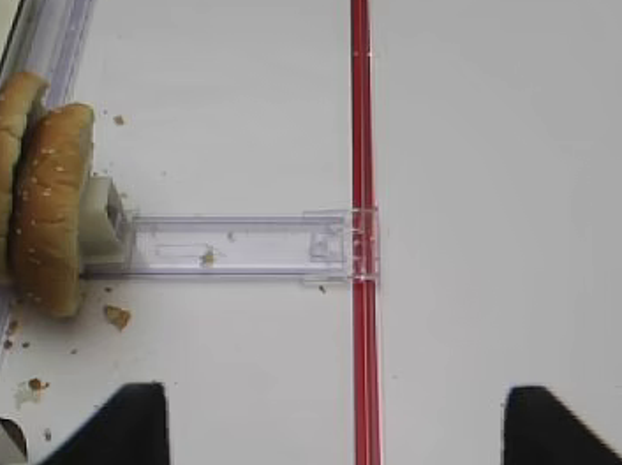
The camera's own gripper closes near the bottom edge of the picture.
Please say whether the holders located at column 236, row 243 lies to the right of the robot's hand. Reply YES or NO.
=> NO
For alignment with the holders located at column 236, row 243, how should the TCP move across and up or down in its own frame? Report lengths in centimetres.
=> 3.5 cm left, 5.0 cm down.
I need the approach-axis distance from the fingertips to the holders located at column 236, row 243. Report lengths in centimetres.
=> 18.6 cm forward.
